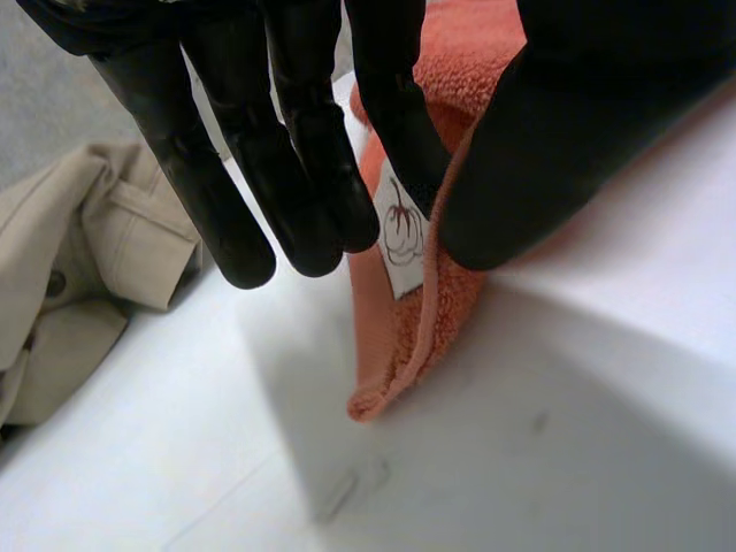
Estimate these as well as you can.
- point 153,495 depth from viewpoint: 17cm.
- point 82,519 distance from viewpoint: 17cm.
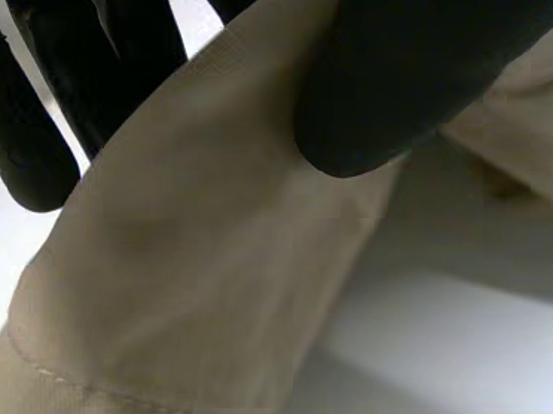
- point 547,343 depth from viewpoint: 25cm.
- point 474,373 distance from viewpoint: 25cm.
